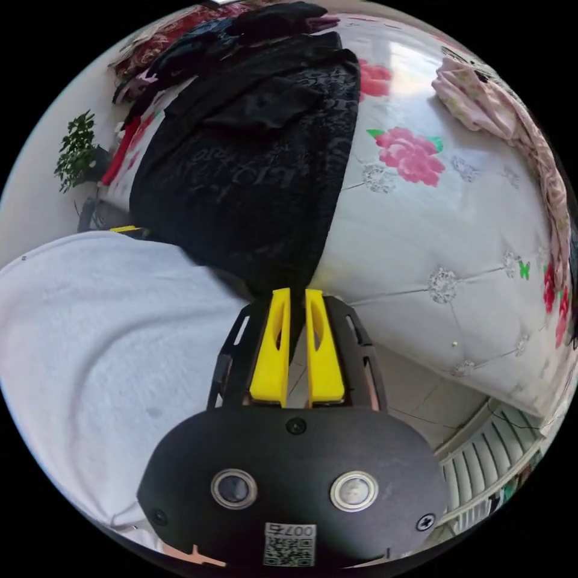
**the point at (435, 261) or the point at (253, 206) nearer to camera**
the point at (435, 261)

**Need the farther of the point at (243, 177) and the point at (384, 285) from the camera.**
the point at (243, 177)

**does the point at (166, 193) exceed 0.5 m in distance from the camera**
no

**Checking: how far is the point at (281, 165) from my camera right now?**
0.15 m

